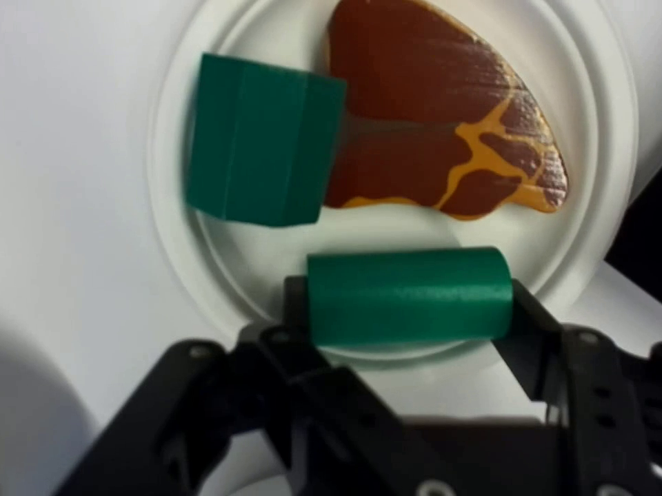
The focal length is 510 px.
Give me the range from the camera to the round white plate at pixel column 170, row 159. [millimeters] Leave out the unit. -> 153
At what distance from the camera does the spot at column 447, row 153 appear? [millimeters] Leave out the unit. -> 162
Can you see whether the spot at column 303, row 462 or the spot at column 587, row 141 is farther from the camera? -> spot at column 587, row 141
